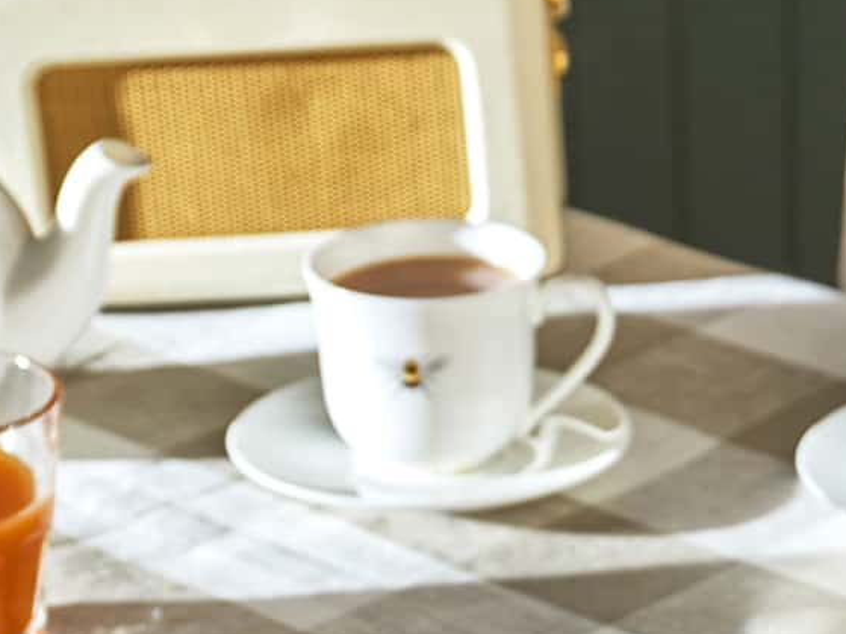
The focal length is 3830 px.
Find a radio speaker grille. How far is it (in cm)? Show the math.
Location: (268, 136)
Endpoints: (43, 133), (465, 141)
Size in pixels = sqrt((465 - 43)**2 + (141 - 133)**2) = 422 px
Physical size ~ 17.4 cm
Depth = focal length * physical size / size in pixels = 3830 * 17.4 / 422 = 157.9 cm
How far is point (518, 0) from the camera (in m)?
1.553
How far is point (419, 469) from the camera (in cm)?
142.8
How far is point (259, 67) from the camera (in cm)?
156.8
